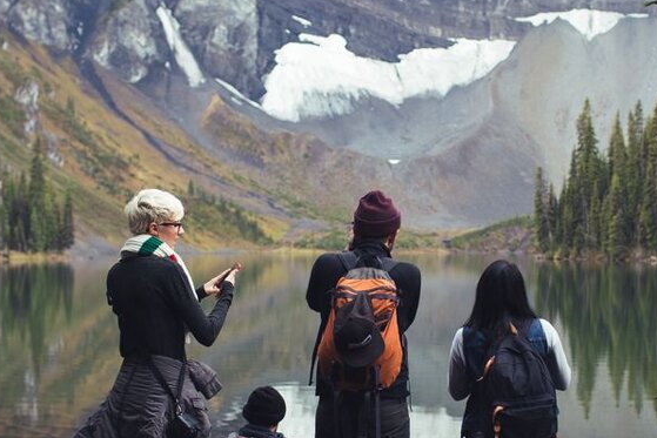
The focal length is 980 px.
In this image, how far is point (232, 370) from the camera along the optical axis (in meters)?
28.0

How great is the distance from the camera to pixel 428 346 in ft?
118

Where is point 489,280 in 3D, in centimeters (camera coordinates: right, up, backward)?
(112, -42, -674)

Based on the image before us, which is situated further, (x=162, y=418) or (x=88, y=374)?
(x=88, y=374)

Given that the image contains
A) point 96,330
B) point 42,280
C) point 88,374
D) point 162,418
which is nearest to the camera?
point 162,418

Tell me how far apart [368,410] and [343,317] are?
711 mm

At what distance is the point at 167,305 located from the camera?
21.3 feet

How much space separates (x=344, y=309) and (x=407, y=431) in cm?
103

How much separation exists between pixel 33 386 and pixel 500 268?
19.7m

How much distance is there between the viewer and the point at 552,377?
666 centimetres

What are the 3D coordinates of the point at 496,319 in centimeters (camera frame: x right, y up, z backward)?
(117, -71, -678)

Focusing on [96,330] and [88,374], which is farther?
[96,330]

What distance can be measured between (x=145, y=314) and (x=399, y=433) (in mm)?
1904

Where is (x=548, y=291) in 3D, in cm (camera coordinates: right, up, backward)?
(1355, -450, -5977)

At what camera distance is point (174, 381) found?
6.47 m

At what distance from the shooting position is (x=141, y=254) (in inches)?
255

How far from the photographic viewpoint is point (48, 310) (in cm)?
4750

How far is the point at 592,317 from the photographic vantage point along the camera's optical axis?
42633mm

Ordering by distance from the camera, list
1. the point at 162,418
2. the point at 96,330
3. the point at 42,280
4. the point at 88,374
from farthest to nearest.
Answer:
the point at 42,280
the point at 96,330
the point at 88,374
the point at 162,418

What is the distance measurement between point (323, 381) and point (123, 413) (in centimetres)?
136

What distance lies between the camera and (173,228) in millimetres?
6745

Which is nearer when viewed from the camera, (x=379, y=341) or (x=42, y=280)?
(x=379, y=341)

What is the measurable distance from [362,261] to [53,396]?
17774 millimetres
